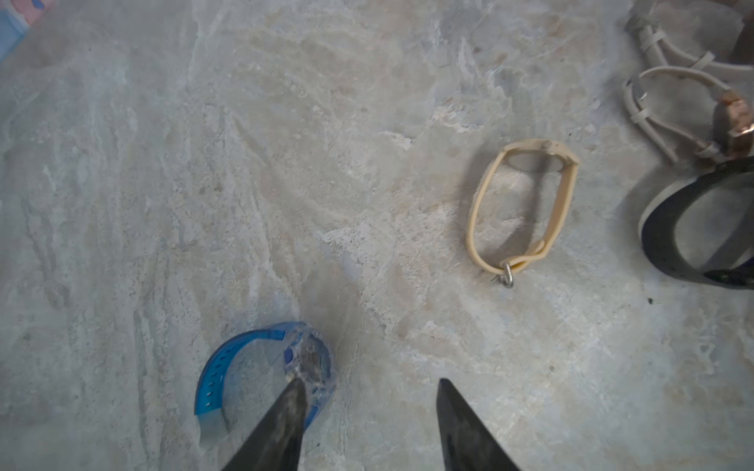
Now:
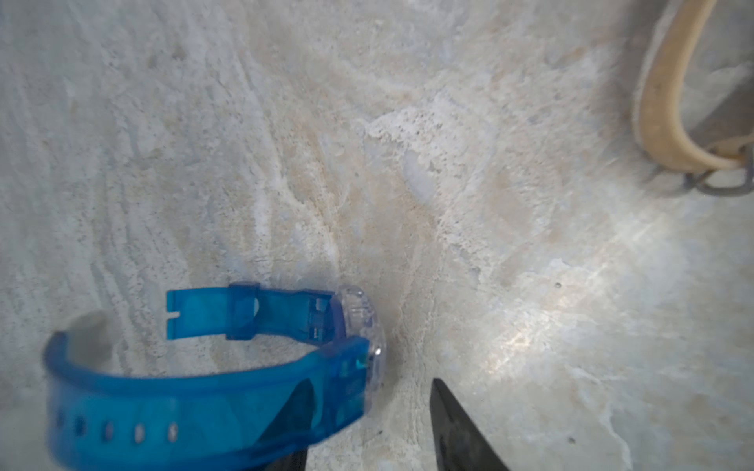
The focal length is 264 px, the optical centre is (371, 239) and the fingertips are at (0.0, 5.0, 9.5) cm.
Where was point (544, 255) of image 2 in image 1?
[423, 318]
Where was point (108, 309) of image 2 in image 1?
[139, 344]
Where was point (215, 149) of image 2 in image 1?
[231, 242]
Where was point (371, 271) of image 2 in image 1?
[319, 324]
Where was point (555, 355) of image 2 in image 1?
[433, 386]
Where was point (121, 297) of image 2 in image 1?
[150, 336]
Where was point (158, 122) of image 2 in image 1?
[199, 224]
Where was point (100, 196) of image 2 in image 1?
[152, 267]
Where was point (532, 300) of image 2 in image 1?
[417, 347]
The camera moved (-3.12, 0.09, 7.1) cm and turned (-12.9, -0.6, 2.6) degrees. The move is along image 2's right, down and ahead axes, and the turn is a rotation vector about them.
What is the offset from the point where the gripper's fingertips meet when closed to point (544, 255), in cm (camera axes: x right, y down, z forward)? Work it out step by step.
Same point in image 1: (423, 318)
Lens distortion: small
With the camera's turn undone = (423, 318) rotated by (12.9, 0.6, -2.6) degrees = (426, 254)
Parallax in x = 426 - 544 = -118 px
Pixels from centre = 426 - 371 = 55 px
Depth = (focal length × move right - pixels from centre × move ahead) / parallax = (264 × (-3.12) - 55 × 7.1) / (-118) = (-823.68 - 390.5) / (-118) = -1214.18 / (-118) = 10.3 cm
Right of the camera = (x - centre x) × depth / focal length = (544 - 371) × 10.3 / 264 = 6.7 cm
Down from the camera = (y - centre y) × depth / focal length = (255 - 239) × 10.3 / 264 = 0.6 cm
Offset = (right, down, depth) - fingertips = (6.7, 0.6, 10.3) - (0.0, 5.0, 9.5) = (6.7, -4.4, 0.8) cm
Would the fingertips close on that exact spot? no
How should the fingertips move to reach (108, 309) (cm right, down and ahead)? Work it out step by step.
Same point in image 1: (139, 344)
Lens distortion: small, but non-square pixels can throw off triangulation
Estimated depth ≈ 13.2 cm
Right of the camera ≈ -13.2 cm
Down from the camera ≈ 3.3 cm
Offset = (right, down, depth) - fingertips = (-13.2, 3.3, 13.2) - (0.0, 5.0, 9.5) = (-13.2, -1.7, 3.7) cm
Would the fingertips close on that exact spot? no
